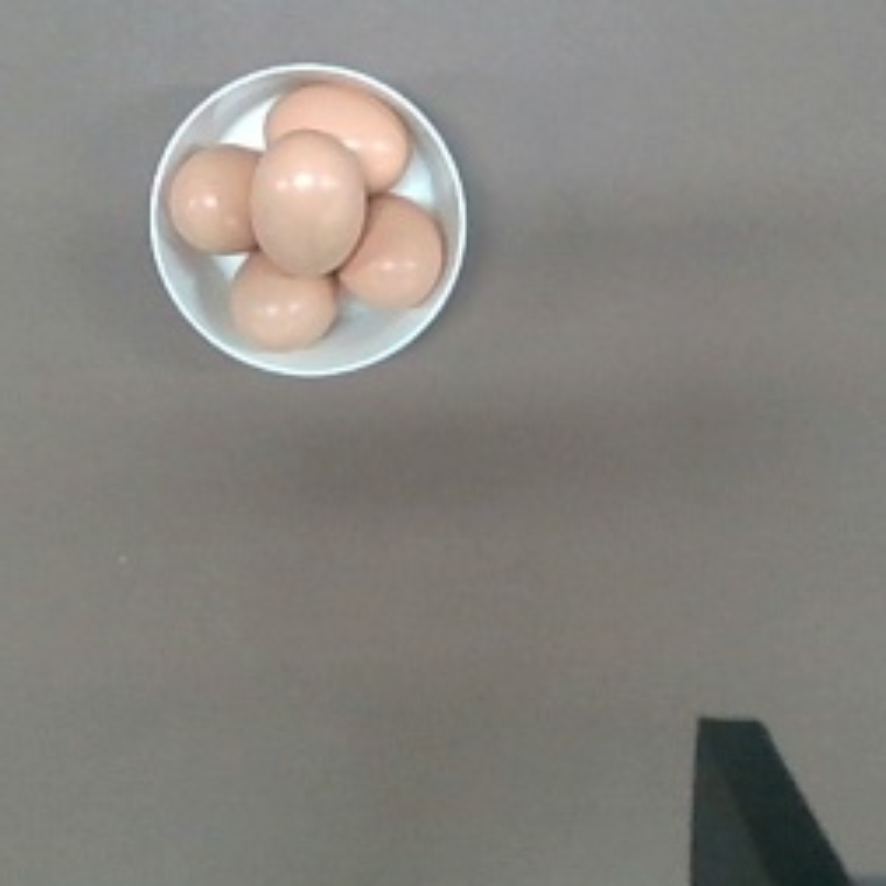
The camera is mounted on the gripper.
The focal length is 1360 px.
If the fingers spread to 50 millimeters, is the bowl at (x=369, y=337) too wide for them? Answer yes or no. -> yes
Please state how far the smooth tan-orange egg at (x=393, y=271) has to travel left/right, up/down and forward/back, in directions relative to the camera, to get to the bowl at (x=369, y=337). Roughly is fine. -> left by 10 millimeters / down by 26 millimeters / forward by 18 millimeters
